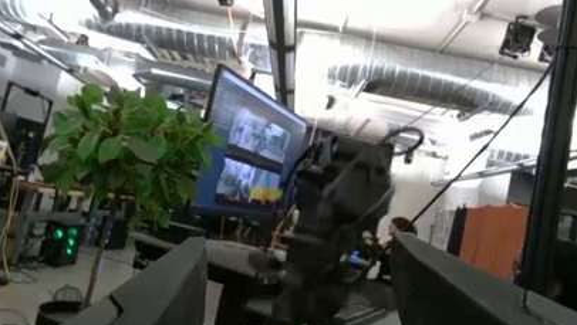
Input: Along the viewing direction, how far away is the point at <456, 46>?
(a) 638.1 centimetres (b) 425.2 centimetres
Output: (b)
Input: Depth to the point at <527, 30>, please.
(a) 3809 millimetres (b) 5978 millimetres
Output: (a)
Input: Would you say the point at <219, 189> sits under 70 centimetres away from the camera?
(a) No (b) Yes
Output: (a)
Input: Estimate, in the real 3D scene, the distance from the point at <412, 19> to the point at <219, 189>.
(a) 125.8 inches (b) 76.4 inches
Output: (a)
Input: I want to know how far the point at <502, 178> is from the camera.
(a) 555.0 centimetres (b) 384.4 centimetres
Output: (a)
